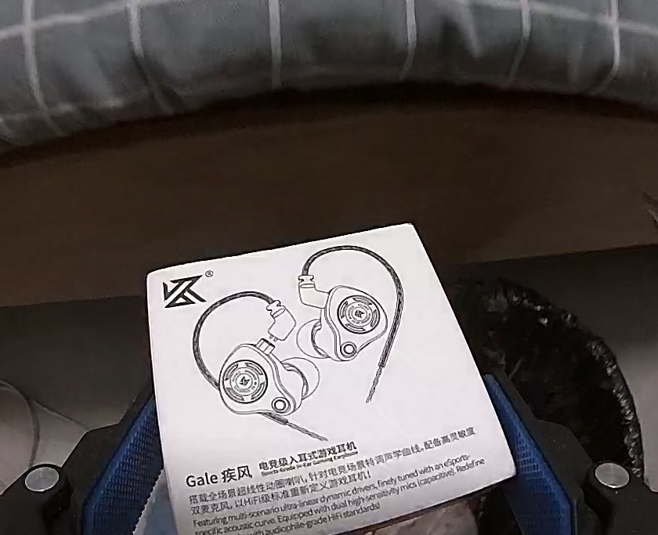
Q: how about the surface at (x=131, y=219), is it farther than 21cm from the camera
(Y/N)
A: Y
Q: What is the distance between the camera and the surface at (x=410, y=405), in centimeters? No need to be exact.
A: 10cm
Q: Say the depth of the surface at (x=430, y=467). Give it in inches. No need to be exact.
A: 3in
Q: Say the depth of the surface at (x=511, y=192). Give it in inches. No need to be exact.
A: 11in
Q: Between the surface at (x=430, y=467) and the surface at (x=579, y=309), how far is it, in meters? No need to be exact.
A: 0.64m
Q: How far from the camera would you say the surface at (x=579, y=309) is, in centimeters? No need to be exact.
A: 63cm
